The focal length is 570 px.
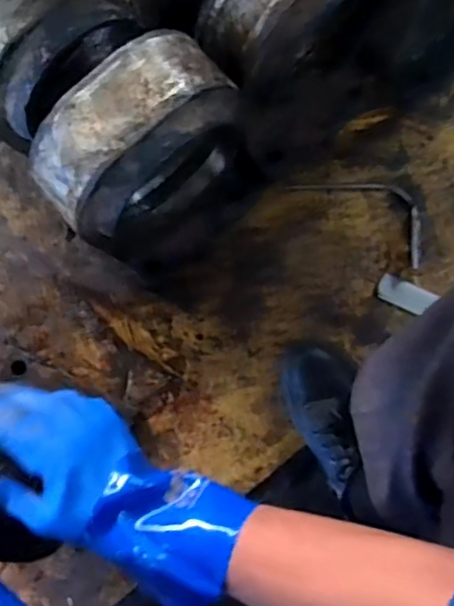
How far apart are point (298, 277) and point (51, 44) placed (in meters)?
0.443

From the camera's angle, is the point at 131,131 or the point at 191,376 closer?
the point at 131,131

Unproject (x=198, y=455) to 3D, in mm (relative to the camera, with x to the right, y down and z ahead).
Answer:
(-40, 212, 803)

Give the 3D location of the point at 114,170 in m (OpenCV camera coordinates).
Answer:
(-0.105, -0.124, 0.531)

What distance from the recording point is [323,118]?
0.804 meters

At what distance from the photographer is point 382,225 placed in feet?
2.763

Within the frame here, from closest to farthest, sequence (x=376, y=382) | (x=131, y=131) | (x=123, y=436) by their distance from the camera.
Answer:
(x=123, y=436) < (x=131, y=131) < (x=376, y=382)

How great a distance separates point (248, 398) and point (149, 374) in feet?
0.471

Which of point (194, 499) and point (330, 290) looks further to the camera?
point (330, 290)

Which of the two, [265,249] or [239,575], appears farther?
[265,249]

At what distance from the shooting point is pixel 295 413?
2.556ft

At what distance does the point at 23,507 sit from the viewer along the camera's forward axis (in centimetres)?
42.1

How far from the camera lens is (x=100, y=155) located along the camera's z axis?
51.7cm

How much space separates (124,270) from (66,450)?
0.448m

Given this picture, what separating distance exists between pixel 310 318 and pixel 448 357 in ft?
1.242

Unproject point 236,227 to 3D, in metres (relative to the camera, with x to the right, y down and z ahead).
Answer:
(0.012, -0.108, 0.809)

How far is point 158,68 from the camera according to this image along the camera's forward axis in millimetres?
527

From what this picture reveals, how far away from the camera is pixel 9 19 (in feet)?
1.765

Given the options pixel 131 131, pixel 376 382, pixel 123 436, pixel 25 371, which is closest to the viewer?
pixel 123 436

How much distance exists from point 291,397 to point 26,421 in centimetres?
43.6

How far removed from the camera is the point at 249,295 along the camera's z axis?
82.2 cm

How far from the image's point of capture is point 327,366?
30.78 inches

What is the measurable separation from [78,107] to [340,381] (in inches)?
18.73
